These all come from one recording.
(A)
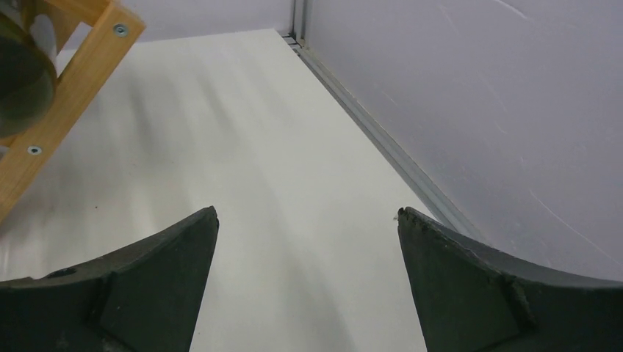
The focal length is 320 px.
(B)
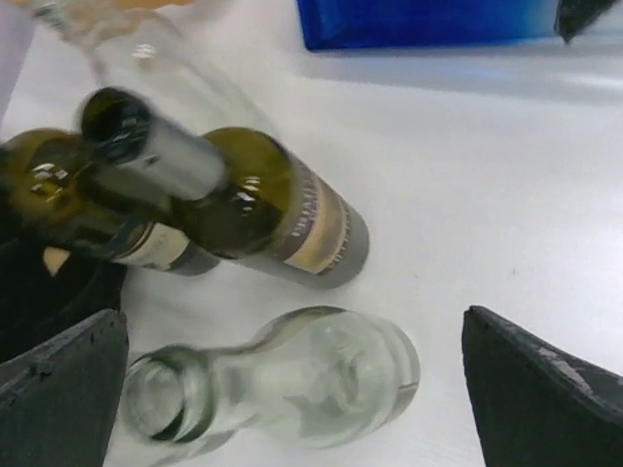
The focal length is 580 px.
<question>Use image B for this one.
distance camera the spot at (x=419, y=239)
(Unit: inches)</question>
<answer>roughly 18.1 inches</answer>
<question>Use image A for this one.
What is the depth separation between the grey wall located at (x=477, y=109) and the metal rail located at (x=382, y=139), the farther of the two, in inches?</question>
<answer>roughly 4.1 inches</answer>
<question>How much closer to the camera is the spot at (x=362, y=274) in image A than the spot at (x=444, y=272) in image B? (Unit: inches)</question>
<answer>7.2 inches</answer>
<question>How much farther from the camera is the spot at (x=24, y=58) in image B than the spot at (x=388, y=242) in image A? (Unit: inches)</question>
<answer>14.1 inches</answer>
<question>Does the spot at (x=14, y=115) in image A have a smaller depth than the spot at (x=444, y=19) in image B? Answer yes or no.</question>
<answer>yes</answer>
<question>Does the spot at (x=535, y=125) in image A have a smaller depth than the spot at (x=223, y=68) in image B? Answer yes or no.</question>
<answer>yes</answer>
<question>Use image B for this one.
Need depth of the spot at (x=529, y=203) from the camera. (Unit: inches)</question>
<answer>roughly 17.3 inches</answer>
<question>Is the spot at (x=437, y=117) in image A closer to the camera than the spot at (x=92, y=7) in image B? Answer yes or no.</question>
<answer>no</answer>
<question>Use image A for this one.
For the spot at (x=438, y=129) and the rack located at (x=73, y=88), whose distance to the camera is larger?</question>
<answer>the spot at (x=438, y=129)</answer>
